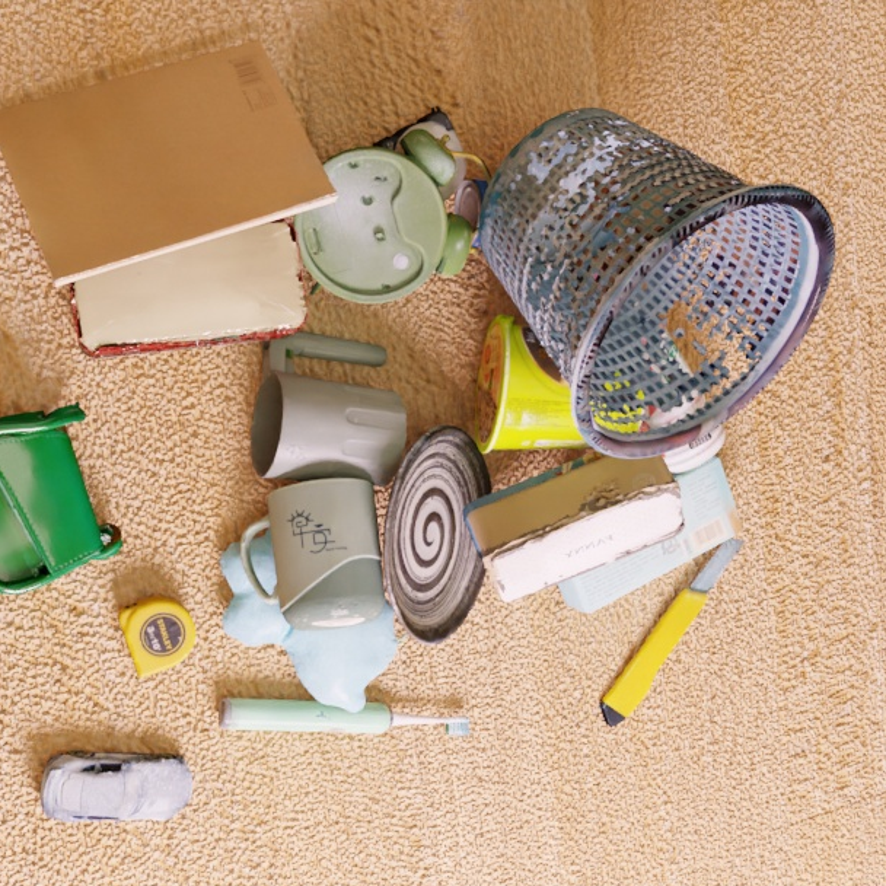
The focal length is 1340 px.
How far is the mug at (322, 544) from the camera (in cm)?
103.9
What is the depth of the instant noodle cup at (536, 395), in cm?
108.7
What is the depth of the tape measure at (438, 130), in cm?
106.3
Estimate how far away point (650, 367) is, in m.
1.115
